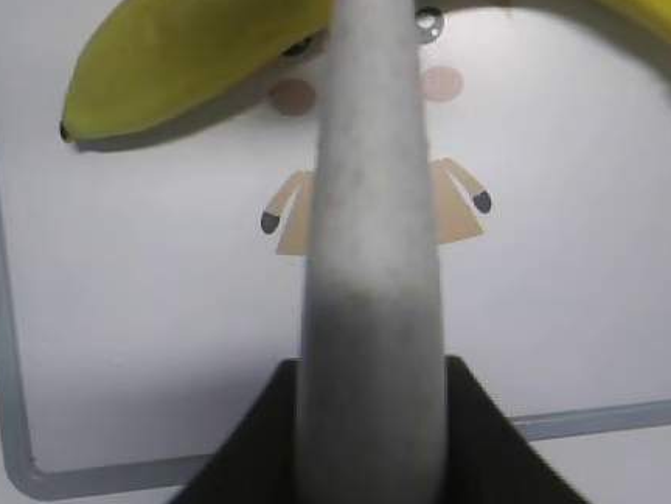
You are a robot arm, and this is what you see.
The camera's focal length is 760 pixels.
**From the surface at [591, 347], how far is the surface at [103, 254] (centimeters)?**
About 14 cm apart.

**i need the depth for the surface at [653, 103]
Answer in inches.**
It's about 9 in away.

